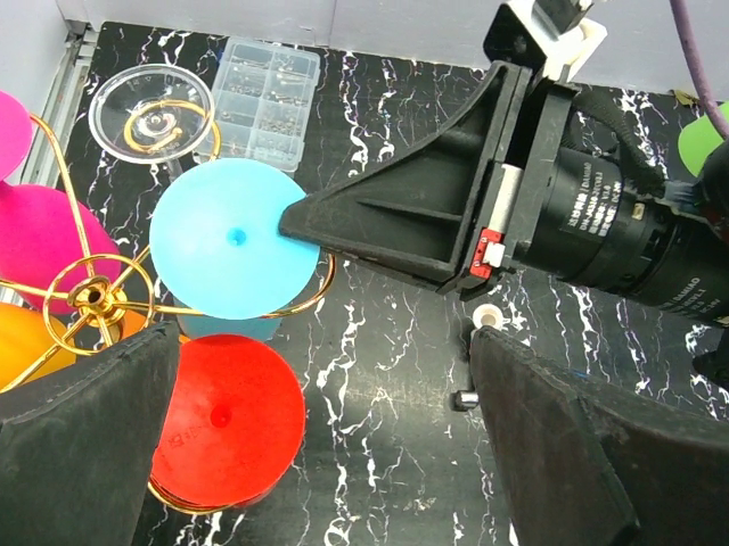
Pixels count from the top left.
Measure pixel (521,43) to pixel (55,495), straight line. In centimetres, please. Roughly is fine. I get 26 centimetres.
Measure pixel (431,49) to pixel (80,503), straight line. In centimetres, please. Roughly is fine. I get 82 centimetres.
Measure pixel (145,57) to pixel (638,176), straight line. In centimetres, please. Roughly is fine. I get 71 centimetres.
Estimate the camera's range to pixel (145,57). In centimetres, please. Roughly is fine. Somewhere near 70 centimetres.
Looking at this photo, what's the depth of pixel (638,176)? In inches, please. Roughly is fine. Roughly 8 inches from the viewpoint.
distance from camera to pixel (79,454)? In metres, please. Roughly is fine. The depth is 0.09 metres.
